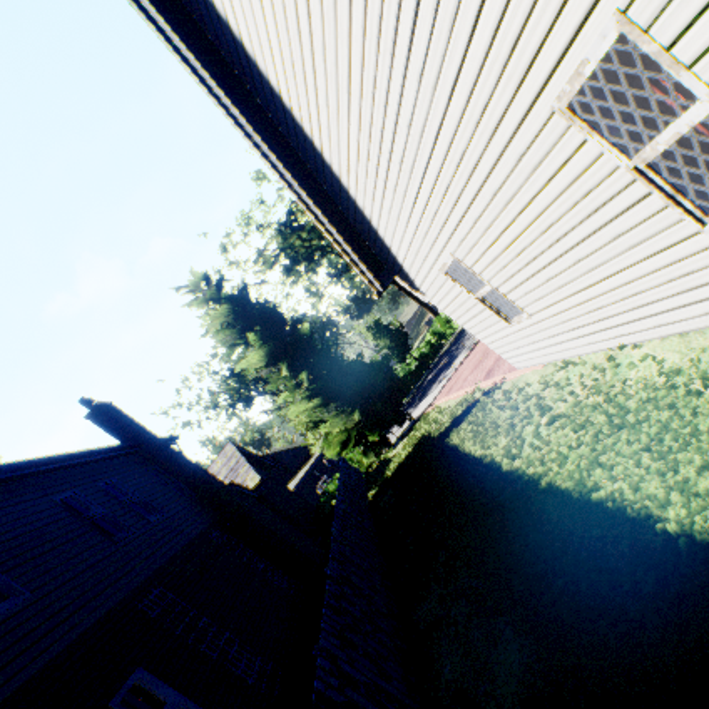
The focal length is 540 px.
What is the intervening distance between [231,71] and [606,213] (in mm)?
5617

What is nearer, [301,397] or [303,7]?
[303,7]

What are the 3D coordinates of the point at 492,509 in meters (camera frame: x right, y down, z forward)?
(1.72, 1.92, 6.37)

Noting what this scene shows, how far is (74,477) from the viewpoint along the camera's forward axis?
13.2 meters

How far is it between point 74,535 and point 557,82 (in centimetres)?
1113

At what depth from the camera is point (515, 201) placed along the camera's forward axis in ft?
18.2

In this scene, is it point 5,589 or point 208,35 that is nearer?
point 208,35

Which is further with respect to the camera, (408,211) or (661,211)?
(408,211)

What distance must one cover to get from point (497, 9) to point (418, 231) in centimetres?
452

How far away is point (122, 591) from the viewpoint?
1003cm

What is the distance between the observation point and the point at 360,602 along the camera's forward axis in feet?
22.9

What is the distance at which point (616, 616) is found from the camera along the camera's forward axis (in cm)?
326

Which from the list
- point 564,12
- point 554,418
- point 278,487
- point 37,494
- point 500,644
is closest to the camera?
point 564,12

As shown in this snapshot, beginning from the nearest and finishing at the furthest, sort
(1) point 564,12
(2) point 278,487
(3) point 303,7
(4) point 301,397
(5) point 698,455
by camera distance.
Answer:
(1) point 564,12 → (5) point 698,455 → (3) point 303,7 → (2) point 278,487 → (4) point 301,397

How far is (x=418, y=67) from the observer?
190 inches

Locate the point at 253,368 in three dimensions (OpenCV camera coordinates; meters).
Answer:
(-5.10, 0.81, 28.71)

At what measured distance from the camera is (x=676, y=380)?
482cm

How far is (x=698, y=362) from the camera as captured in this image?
4.72 metres

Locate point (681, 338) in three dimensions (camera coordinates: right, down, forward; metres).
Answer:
(3.51, -0.17, 5.36)

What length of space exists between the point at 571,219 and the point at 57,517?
10815mm

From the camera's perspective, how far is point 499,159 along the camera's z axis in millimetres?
5138

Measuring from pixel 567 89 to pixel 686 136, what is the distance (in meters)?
0.99

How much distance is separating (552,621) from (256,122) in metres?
7.58
